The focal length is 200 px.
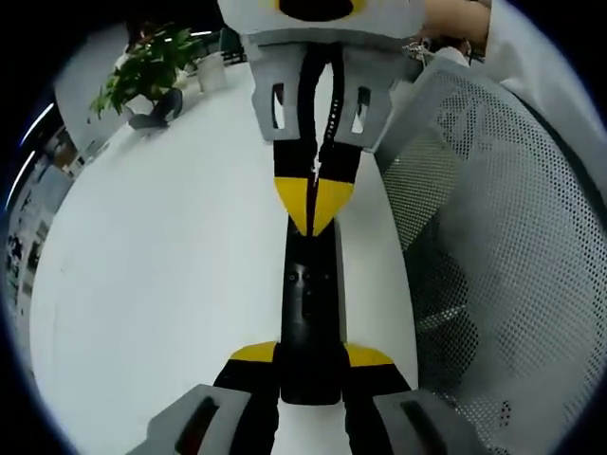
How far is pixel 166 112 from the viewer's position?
341 millimetres

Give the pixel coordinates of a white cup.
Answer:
(211, 68)

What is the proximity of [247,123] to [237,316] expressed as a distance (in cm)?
31.0

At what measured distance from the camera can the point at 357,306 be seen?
0.145 metres

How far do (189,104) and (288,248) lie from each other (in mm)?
623

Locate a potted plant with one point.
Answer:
(143, 71)

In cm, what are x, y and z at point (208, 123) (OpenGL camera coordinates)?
(-21.2, 24.2, -31.0)

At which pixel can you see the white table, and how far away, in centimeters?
(161, 246), 17.2 centimeters

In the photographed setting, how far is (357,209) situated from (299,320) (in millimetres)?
120

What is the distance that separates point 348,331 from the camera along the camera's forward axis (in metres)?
0.134

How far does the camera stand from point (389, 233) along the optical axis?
0.176m

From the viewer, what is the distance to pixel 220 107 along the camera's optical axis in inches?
13.95

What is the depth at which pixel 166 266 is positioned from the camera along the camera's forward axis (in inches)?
6.33

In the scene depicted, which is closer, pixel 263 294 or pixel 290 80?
pixel 290 80

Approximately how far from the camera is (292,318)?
0.399ft

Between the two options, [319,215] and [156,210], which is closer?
[319,215]

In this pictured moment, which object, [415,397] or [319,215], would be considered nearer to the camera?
[415,397]

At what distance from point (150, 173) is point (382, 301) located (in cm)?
38.3

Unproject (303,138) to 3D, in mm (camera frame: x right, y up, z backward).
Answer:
(-5, 62, -107)

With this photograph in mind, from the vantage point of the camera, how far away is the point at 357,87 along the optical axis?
0.083 metres

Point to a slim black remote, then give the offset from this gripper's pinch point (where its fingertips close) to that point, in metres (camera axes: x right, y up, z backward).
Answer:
[308, 294], offset (0.000, 0.017, -0.004)
